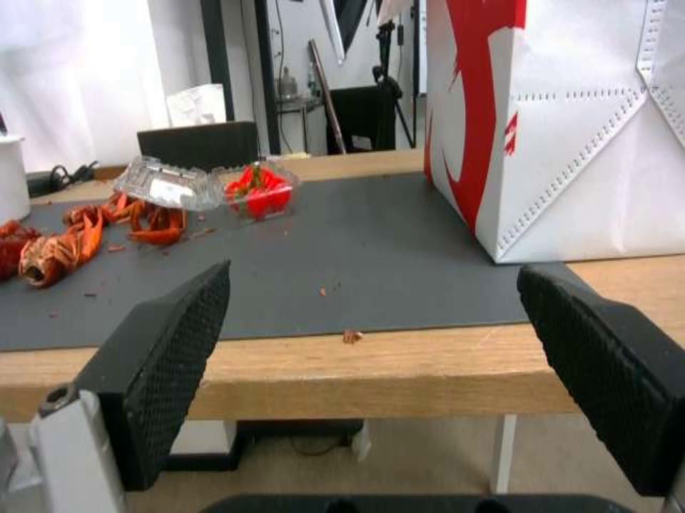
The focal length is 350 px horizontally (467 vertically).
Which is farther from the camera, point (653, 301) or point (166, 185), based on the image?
point (166, 185)

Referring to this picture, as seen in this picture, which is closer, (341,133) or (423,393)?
(423,393)

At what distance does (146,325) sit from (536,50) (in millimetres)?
258

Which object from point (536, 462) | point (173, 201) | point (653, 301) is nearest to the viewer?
point (653, 301)

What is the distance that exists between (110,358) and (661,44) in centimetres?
32.5

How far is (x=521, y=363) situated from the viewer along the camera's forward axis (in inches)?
7.09

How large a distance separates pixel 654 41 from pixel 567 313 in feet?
0.740

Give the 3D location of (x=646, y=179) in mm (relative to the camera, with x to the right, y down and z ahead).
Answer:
(218, -43, 248)

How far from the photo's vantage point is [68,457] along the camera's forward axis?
0.201ft

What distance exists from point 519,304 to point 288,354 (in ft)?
0.490

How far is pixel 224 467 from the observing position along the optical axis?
113.4 centimetres

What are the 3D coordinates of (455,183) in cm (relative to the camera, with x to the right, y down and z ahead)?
(11.2, -5.7, 34.9)

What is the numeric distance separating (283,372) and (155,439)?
0.388 ft

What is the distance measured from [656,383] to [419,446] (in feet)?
3.937

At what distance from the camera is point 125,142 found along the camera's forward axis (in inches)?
31.96

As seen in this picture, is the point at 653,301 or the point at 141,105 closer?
the point at 653,301

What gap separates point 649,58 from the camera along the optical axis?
0.753 ft

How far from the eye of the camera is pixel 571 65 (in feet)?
0.763

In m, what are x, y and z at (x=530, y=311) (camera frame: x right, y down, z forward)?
(0.063, 0.014, 0.118)

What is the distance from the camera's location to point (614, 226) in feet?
0.846

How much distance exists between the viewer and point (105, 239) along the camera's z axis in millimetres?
413

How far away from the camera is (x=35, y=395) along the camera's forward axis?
208 mm

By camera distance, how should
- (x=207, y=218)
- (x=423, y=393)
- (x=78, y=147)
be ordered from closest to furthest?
(x=423, y=393) < (x=207, y=218) < (x=78, y=147)
